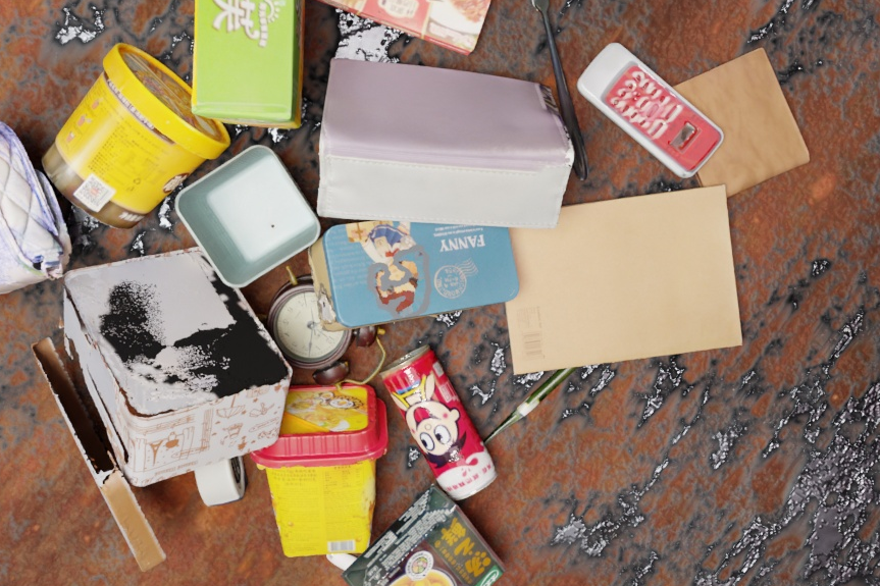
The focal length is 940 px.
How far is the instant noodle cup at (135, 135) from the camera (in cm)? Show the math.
Opposite edges: (183, 80), (76, 205)
True span ≈ 13.7 cm
Apparent span = √((183 − 76)² + (205 − 80)²) = 165 px
Depth = focal length × true span ÷ apparent span = 940 × 13.7 ÷ 165 = 78.0 cm
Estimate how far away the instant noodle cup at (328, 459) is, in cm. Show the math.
Opposite edges: (317, 385), (317, 555)
True span ≈ 15.0 cm
Apparent span = 555 − 385 = 170 px
Depth = focal length × true span ÷ apparent span = 940 × 15.0 ÷ 170 = 82.9 cm
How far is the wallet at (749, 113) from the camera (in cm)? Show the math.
Opposite edges: (711, 69), (762, 182)
True span ≈ 11.3 cm
Apparent span = √((762 − 711)² + (182 − 69)²) = 124 px
Depth = focal length × true span ÷ apparent span = 940 × 11.3 ÷ 124 = 85.7 cm
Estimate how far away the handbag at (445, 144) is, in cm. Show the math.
Opposite edges: (318, 137), (574, 155)
True span ≈ 21.3 cm
Apparent span = √((574 − 318)² + (155 − 137)²) = 257 px
Depth = focal length × true span ÷ apparent span = 940 × 21.3 ÷ 257 = 77.9 cm
